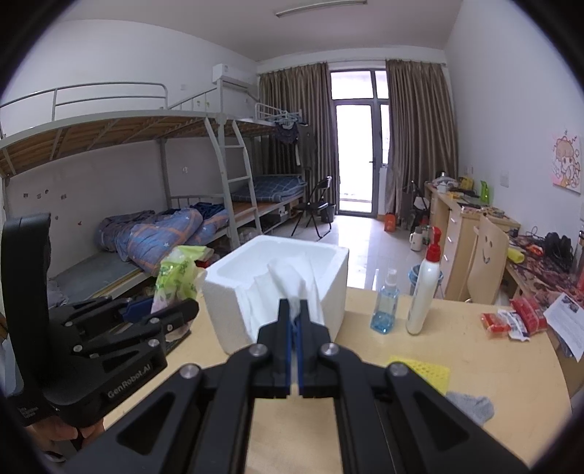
Operator: distance from camera to the spot at (353, 70)? Answer in a sentence.
Robot: From where the picture was taken, the spot at (353, 70) is about 9.0 ft away.
Operator: Hey, which is nearer the camera, the spot at (401, 157) or the spot at (192, 241)? Answer in a sentence.
Robot: Out of the spot at (401, 157) and the spot at (192, 241), closest to the camera is the spot at (192, 241).
Operator: What is the depth value of the spot at (338, 197)? Answer in a sentence.
Robot: Relative to the camera, the spot at (338, 197) sits at a depth of 12.0 ft.
